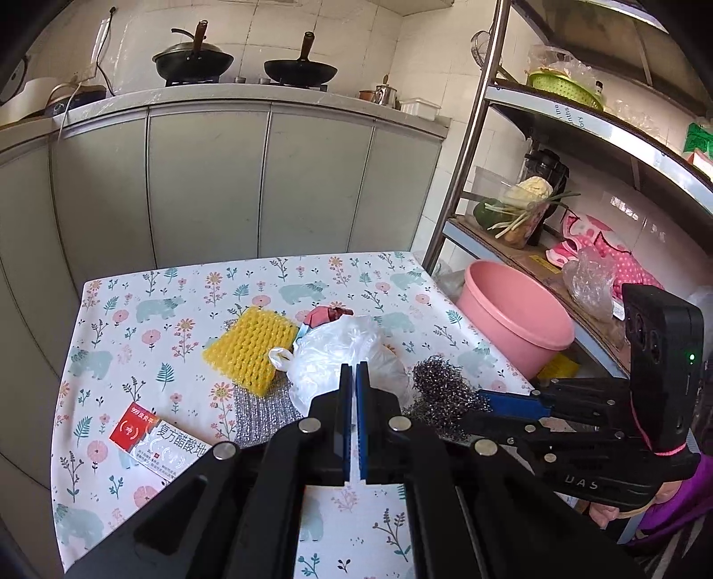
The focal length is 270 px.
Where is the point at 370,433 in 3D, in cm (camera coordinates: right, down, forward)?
(0.5, 4.0, 7.8)

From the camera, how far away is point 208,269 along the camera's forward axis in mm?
322

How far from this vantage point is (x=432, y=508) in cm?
4.6

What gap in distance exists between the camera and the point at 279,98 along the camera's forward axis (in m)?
0.658

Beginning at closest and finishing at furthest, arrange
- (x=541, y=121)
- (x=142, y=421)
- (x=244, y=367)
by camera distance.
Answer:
(x=142, y=421)
(x=244, y=367)
(x=541, y=121)

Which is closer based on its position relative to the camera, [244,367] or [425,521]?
[425,521]

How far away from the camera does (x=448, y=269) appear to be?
115.8 centimetres

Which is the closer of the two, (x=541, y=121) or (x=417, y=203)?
(x=541, y=121)

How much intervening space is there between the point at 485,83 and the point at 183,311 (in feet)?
2.560

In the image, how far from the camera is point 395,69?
1.152 m

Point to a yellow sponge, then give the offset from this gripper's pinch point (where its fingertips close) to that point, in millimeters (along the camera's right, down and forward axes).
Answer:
[252, 348], offset (-85, 3, 86)

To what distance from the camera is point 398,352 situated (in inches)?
11.71

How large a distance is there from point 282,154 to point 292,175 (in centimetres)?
8.6

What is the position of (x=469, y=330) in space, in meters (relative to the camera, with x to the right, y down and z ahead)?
(0.153, 0.037, 0.342)

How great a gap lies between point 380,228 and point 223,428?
3.732 feet

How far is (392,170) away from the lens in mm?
1045

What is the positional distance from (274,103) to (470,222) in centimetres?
69.3

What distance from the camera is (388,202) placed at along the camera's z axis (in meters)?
1.139
